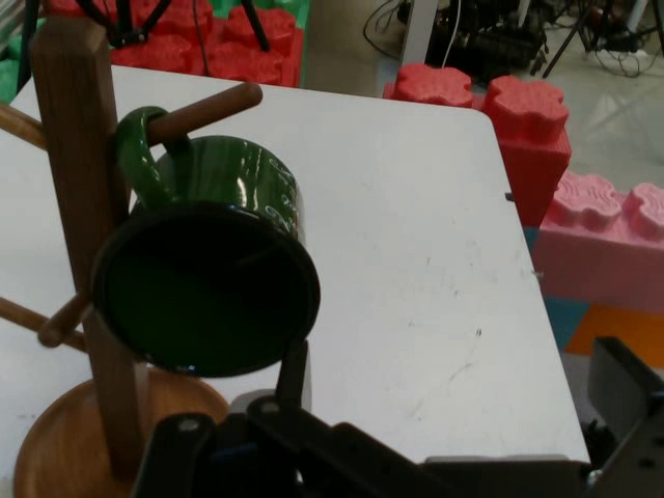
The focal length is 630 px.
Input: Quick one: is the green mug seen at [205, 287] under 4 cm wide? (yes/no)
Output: no
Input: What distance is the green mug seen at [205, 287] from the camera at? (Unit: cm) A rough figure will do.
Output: 31
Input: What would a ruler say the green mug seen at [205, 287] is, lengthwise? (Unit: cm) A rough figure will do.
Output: 11
